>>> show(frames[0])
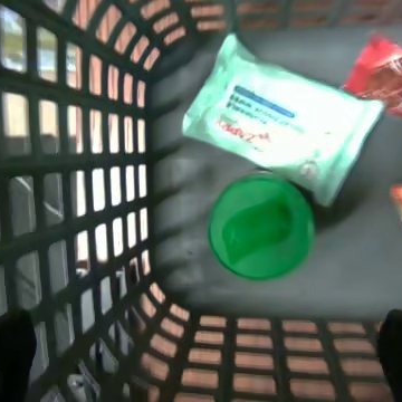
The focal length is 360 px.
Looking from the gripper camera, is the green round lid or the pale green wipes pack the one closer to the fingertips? The green round lid
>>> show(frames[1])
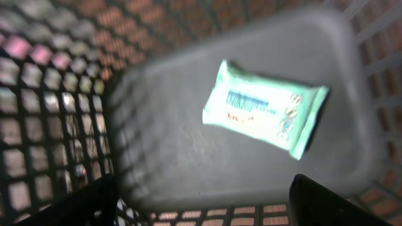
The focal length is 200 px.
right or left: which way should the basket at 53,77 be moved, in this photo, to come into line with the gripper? Right
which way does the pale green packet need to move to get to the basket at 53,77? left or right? Left
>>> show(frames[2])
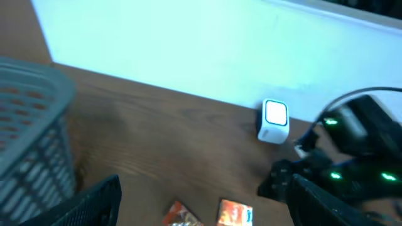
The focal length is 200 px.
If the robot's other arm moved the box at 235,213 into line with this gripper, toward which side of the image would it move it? Left
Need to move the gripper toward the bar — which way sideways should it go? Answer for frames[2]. Left
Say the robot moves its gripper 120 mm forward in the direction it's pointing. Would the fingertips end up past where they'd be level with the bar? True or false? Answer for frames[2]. False
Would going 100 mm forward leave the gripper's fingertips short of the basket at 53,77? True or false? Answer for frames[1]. True
